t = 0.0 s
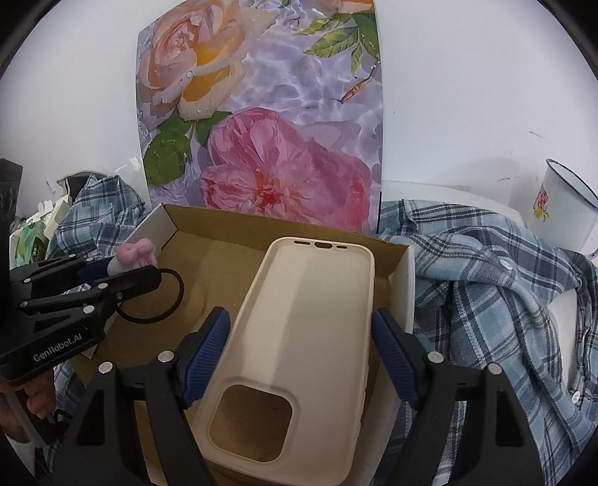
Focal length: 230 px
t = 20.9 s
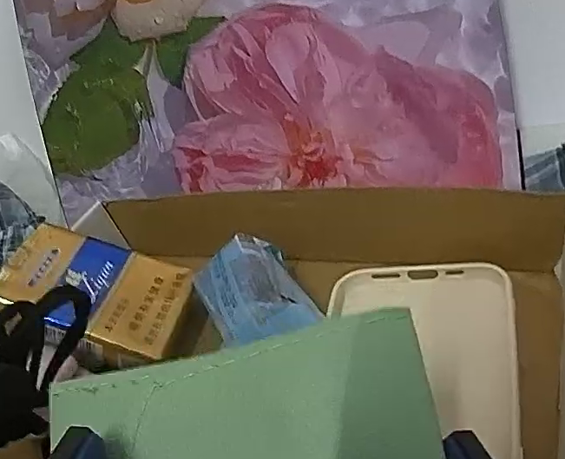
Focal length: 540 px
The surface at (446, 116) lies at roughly 24 centimeters from the camera.
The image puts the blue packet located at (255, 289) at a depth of 19 centimeters.
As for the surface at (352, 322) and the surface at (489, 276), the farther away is the surface at (489, 276).
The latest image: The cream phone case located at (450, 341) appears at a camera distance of 18 centimeters.
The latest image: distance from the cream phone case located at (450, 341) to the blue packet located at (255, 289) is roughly 7 centimeters
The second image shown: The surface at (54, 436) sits 12 centimeters from the camera.
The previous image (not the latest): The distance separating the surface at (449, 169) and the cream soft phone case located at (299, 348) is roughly 29 centimeters.
